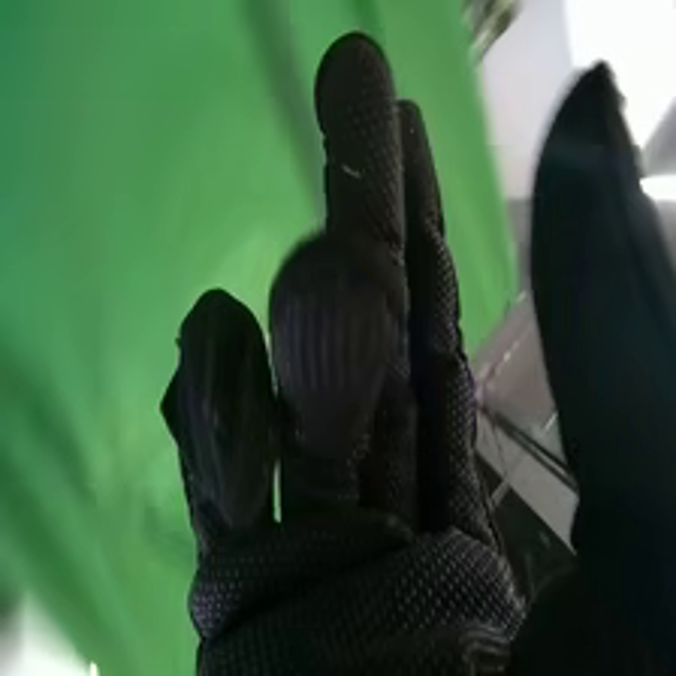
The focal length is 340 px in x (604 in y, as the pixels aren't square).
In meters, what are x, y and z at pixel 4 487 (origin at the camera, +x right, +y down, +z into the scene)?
(-0.999, 0.254, 1.006)

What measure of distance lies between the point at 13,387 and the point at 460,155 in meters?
1.522

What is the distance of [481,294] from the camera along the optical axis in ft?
4.633

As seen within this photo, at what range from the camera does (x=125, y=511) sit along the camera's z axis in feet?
3.727

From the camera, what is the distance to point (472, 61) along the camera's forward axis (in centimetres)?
126.5

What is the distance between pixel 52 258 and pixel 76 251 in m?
0.060

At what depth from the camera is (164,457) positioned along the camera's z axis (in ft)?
3.830

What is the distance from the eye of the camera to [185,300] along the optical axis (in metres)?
1.121

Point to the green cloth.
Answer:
(137, 197)

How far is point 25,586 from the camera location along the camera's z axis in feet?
3.382

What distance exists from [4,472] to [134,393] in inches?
14.03

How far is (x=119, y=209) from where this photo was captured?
1018mm

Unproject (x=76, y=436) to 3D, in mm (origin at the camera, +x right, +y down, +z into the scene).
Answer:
(-838, 179, 1070)

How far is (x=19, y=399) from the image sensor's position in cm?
100.9

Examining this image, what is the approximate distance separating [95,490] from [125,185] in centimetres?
56.4
